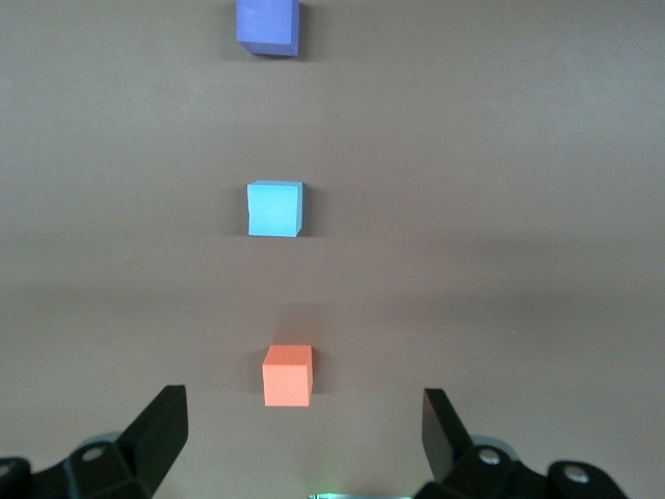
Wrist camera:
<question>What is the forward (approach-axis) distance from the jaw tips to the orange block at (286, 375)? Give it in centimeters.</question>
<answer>About 35.5 cm</answer>
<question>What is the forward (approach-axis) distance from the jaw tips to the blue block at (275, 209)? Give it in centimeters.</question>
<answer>About 31.6 cm</answer>
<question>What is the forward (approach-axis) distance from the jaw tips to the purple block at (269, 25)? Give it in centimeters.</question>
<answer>About 29.9 cm</answer>
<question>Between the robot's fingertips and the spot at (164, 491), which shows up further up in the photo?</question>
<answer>The robot's fingertips</answer>
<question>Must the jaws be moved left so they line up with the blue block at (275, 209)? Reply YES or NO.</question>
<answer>YES</answer>
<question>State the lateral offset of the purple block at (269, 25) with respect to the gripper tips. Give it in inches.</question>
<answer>Left: 2.2 in</answer>
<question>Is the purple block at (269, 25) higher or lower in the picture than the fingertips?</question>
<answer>Higher</answer>
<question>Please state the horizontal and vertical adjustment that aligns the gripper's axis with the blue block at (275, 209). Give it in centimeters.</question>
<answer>Left: 5.5 cm, up: 7.2 cm</answer>
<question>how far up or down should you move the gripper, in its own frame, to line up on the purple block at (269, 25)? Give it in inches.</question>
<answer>Up: 10.6 in</answer>
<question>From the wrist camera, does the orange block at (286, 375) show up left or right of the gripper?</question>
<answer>Left</answer>
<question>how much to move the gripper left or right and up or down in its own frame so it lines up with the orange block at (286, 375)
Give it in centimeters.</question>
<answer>Left: 5.1 cm, down: 14.8 cm</answer>
